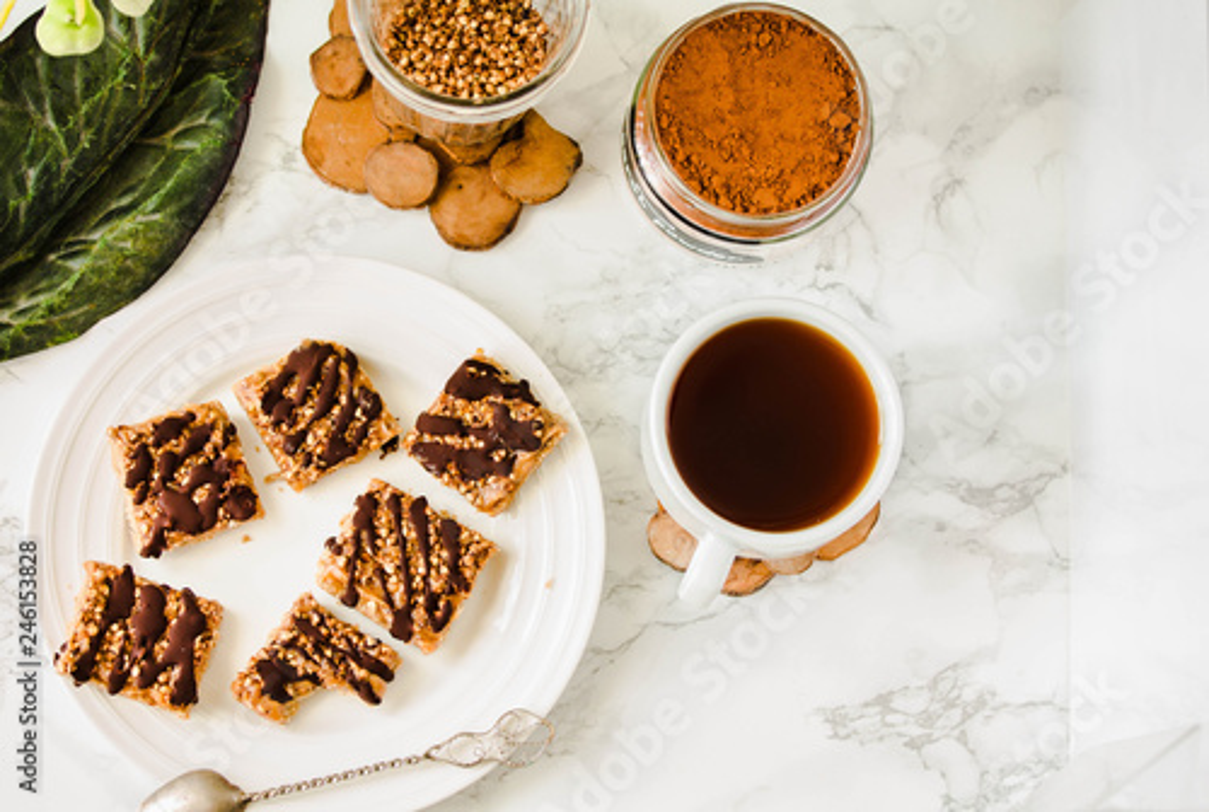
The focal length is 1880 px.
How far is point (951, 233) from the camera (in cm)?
71.3
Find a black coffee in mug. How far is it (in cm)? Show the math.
Pixel: (772, 424)
Edge pixels: (702, 344), (845, 506)
Size in pixels = sqrt((845 - 702)**2 + (506 - 344)**2) = 216 px
True size ~ 7.7 cm
Depth = focal length * true size / size in pixels = 1880 * 7.7 / 216 = 67.0 cm
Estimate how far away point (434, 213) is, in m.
0.69
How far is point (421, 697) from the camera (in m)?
0.68
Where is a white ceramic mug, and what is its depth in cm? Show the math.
Pixel: (716, 525)
Edge pixels: (680, 598), (840, 317)
Size in pixels = sqrt((840 - 680)**2 + (598 - 317)**2) = 323 px
True size ~ 11.1 cm
Depth = focal length * true size / size in pixels = 1880 * 11.1 / 323 = 64.6 cm
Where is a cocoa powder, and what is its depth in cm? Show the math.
Pixel: (758, 112)
Edge pixels: (675, 51), (840, 175)
Size in pixels = sqrt((840 - 675)**2 + (175 - 51)**2) = 206 px
True size ~ 7.2 cm
Depth = focal length * true size / size in pixels = 1880 * 7.2 / 206 = 65.7 cm
